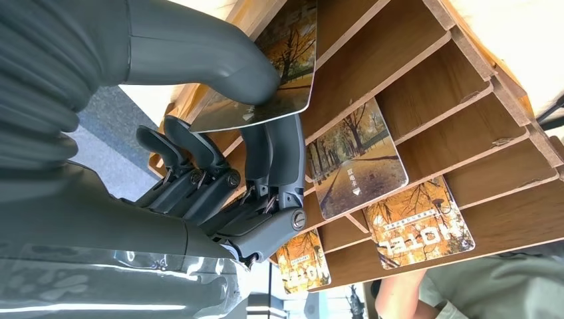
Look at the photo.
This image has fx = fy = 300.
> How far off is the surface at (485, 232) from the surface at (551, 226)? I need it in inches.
roughly 1.1 inches
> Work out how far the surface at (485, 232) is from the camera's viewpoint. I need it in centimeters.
roughly 15.8 centimeters
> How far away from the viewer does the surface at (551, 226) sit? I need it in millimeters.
roughly 137 millimeters
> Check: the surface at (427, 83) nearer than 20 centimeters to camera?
yes
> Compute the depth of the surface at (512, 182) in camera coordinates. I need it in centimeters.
roughly 13.4 centimeters
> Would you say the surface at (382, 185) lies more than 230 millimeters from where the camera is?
no
